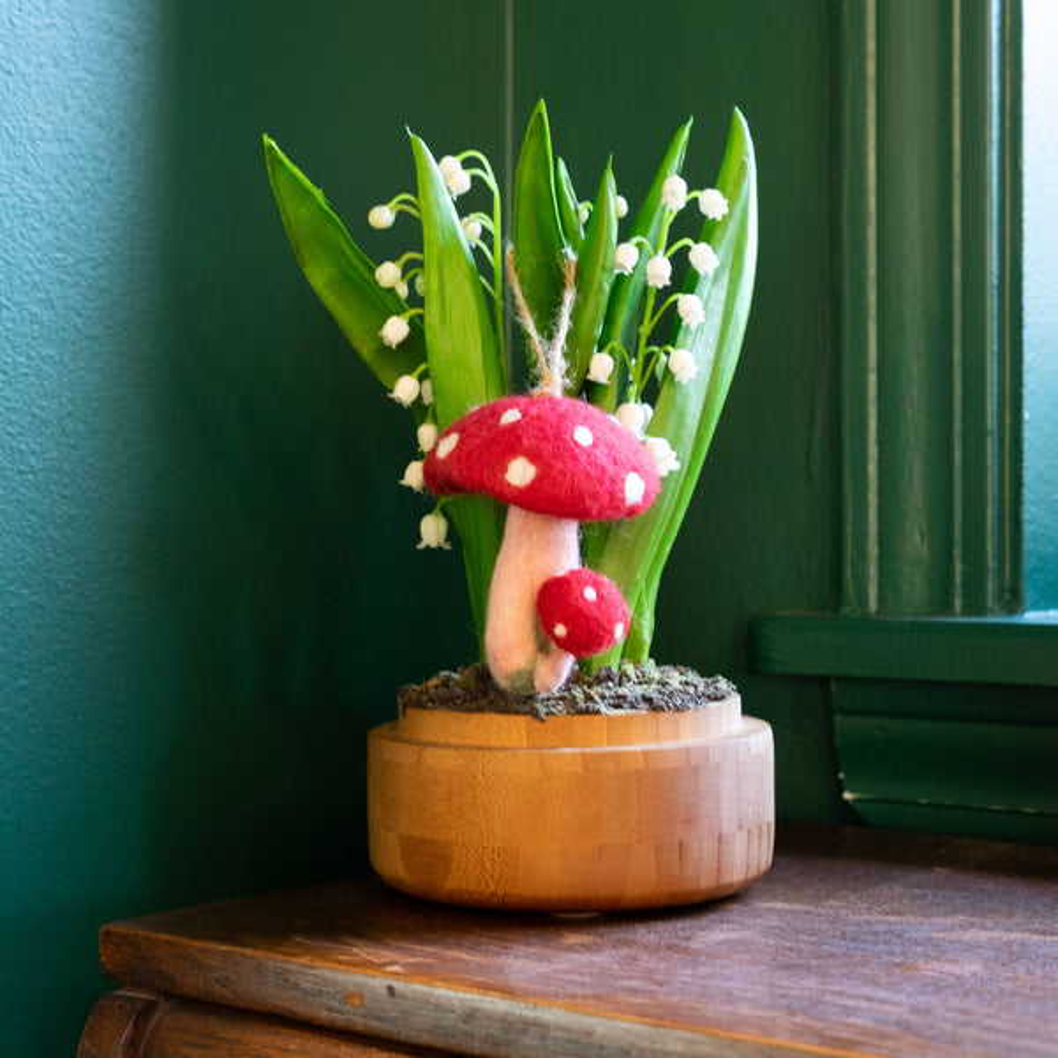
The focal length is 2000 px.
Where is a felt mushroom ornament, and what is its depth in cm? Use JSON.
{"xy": [547, 512], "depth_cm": 56.7}
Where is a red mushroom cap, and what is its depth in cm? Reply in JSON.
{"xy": [545, 459], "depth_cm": 56.2}
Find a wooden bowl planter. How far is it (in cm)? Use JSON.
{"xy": [572, 808], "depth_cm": 57.2}
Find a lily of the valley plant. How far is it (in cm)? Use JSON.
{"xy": [593, 378], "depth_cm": 62.9}
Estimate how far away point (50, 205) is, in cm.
61.5
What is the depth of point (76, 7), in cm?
62.5
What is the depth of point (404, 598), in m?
0.743
